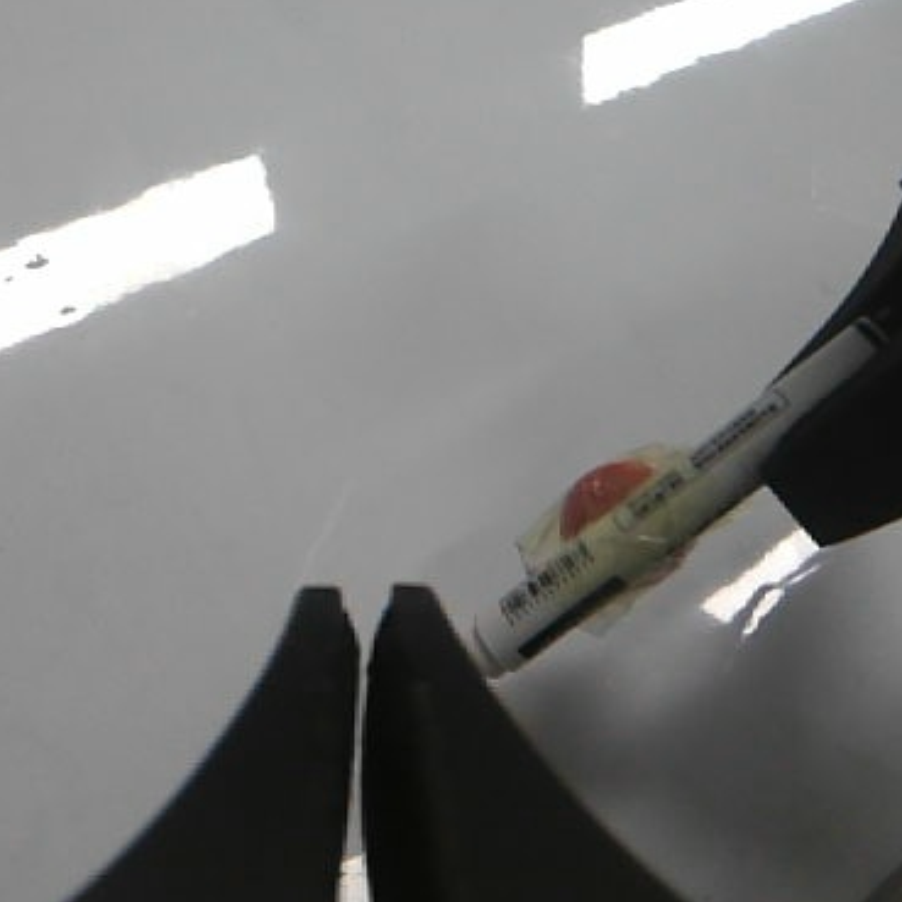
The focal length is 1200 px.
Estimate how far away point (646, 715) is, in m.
0.31
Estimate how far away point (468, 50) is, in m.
0.41
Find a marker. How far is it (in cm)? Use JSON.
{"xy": [592, 551], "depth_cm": 25.4}
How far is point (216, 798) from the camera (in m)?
0.08
